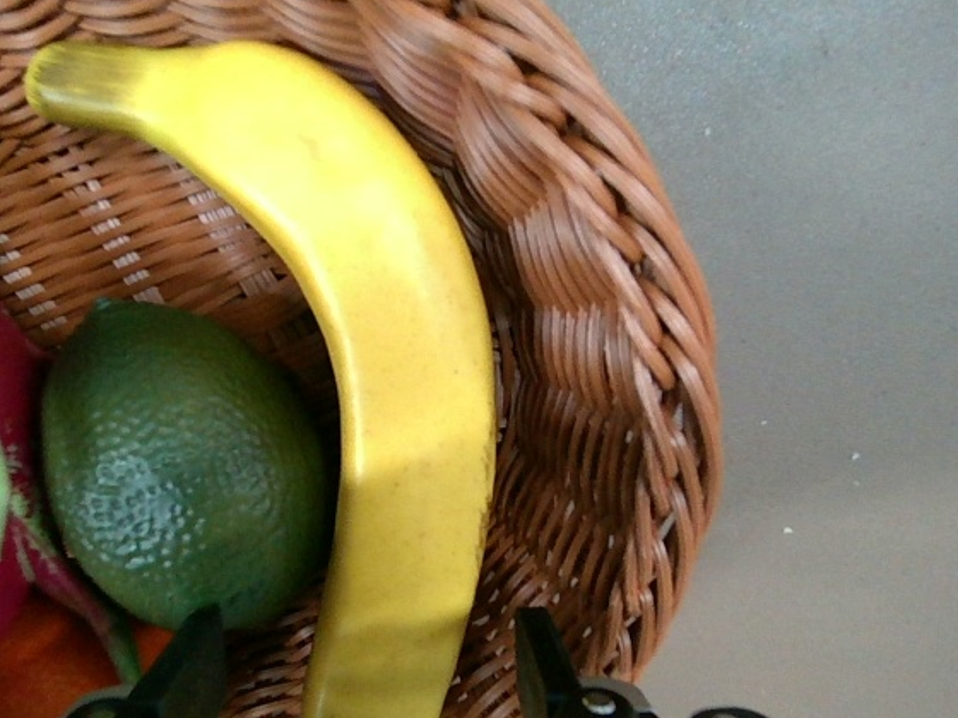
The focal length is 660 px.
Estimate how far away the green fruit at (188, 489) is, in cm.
14.8
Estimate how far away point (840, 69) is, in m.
0.165
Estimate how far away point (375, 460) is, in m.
0.143
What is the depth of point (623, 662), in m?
0.145
